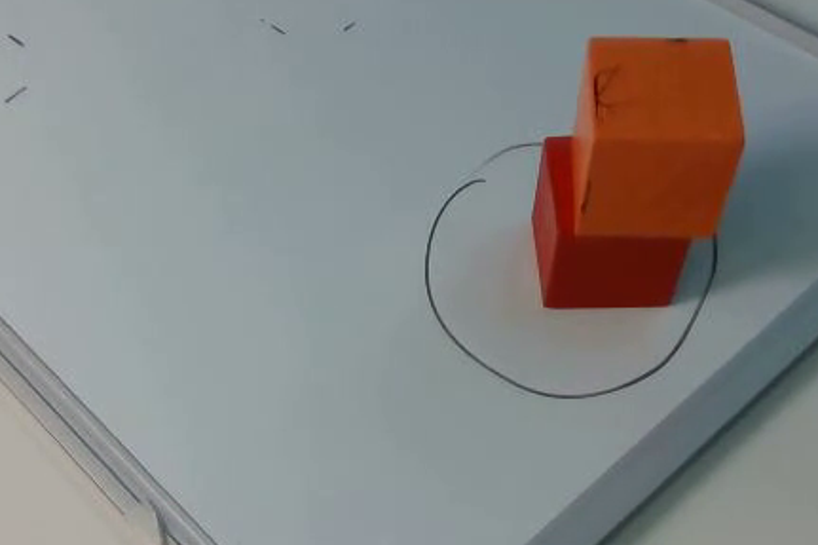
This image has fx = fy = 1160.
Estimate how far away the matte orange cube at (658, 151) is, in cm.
41.0
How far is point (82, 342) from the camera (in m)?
0.493
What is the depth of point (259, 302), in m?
0.497
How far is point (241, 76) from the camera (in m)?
0.581
